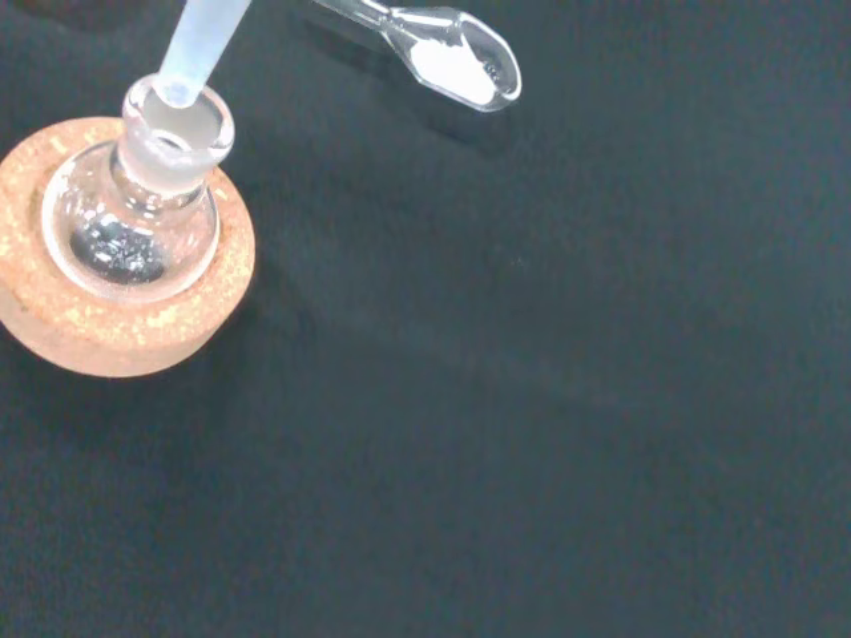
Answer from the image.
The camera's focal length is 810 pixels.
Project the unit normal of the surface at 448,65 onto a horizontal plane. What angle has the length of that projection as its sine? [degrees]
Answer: roughly 31 deg
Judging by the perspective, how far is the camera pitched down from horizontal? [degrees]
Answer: roughly 53 deg
